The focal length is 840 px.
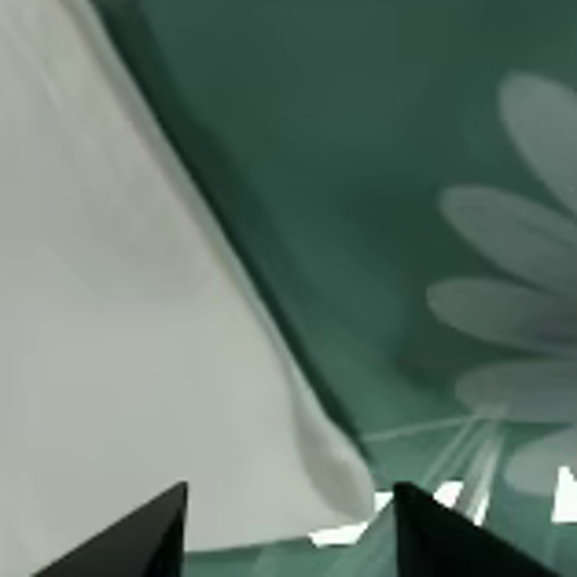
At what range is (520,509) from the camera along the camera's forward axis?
19.0 cm

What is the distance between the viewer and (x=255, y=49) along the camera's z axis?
0.562ft

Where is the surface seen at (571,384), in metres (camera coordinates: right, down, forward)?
(0.056, 0.019, 0.167)

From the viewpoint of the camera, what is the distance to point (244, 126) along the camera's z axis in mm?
181

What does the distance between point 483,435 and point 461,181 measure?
0.060 metres

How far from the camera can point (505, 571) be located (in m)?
0.142

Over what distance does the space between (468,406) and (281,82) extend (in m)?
0.080

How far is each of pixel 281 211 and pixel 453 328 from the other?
0.150ft

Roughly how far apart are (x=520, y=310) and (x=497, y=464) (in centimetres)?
4.2

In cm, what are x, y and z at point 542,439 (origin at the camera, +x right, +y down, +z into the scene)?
(5.4, 3.2, 17.8)

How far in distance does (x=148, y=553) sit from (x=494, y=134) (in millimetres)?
98

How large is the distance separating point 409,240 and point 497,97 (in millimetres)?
36

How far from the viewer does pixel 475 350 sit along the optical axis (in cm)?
17.6

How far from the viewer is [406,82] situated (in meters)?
0.156

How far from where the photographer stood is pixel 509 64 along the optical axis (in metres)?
0.144

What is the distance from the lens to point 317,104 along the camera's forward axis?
169 millimetres

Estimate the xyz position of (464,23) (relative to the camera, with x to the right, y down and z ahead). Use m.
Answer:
(0.030, -0.044, 0.145)

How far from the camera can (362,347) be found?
19.3cm
